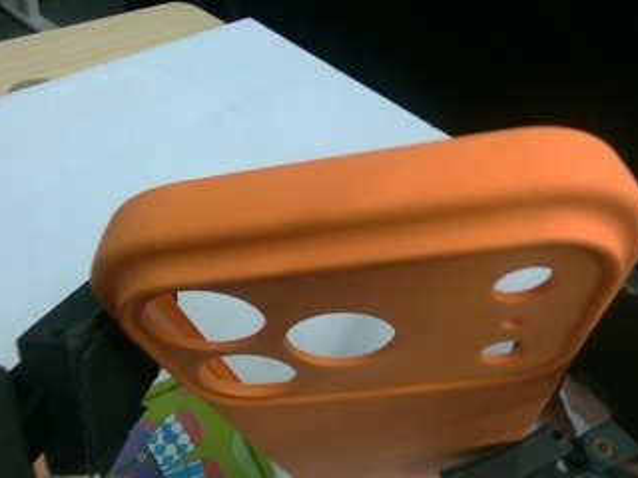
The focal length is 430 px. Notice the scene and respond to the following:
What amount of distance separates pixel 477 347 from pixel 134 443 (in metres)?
0.172

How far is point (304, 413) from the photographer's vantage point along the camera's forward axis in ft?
0.298

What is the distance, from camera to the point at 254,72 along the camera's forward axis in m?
0.425

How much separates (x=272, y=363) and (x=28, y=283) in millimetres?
137

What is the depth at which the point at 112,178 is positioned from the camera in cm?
29.3

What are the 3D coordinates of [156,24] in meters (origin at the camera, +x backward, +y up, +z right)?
(-0.473, 0.235, -0.178)

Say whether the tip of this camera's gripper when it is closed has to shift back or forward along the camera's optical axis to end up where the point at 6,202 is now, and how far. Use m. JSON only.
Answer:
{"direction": "forward", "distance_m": 0.146}

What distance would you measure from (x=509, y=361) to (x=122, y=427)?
2.71 inches

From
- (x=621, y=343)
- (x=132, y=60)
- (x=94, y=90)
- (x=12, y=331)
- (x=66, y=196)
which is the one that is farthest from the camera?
(x=132, y=60)

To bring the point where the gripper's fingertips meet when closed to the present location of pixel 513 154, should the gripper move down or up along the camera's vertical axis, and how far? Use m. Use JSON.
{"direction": "up", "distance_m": 0.018}

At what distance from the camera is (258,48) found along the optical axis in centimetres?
45.7

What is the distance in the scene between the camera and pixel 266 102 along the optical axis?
1.305 ft

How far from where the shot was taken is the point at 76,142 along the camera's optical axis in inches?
12.01

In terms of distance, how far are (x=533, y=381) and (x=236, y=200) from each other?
0.066 m

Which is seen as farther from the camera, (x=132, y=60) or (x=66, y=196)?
(x=132, y=60)

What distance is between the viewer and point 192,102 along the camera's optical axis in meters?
0.368

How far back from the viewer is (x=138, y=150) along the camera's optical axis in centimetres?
31.6

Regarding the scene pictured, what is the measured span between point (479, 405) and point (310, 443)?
4.4cm

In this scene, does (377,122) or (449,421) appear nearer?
(449,421)

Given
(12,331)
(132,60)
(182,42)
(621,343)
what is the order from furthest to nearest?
(182,42) > (132,60) > (12,331) > (621,343)

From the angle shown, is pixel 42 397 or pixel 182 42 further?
pixel 182 42

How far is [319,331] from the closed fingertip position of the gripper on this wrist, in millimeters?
156

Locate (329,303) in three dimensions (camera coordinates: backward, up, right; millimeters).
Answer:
(-61, -9, 2)

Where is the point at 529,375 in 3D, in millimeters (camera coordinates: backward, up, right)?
(-80, -25, 39)

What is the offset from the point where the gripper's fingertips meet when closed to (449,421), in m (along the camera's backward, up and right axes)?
(0.016, -0.034, 0.019)

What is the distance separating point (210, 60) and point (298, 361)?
406 mm

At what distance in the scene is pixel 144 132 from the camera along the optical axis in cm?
32.9
